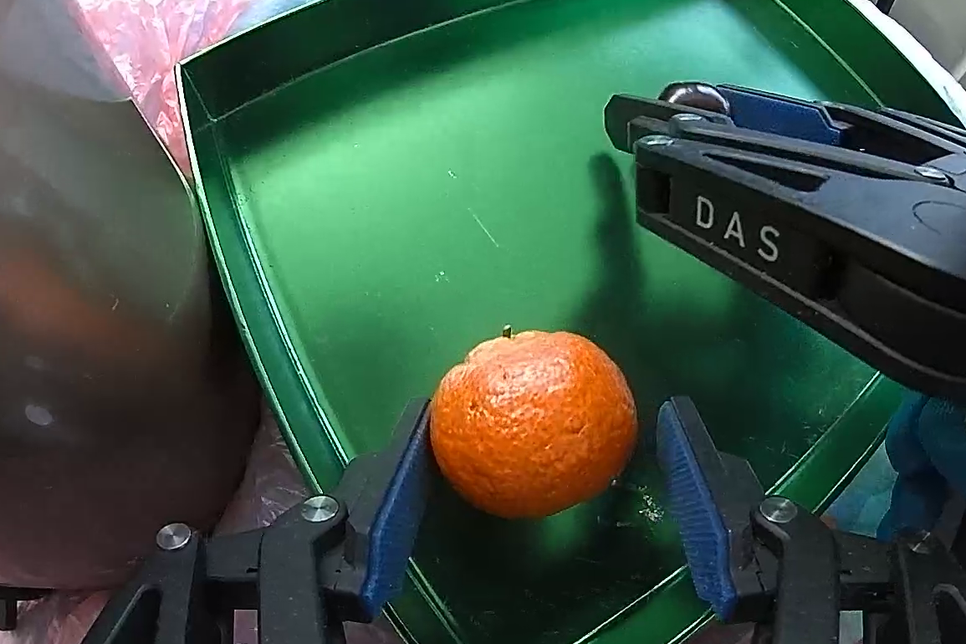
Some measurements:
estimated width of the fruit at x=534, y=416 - 1.7 inches.
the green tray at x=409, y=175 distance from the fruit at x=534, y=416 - 3.9 inches.
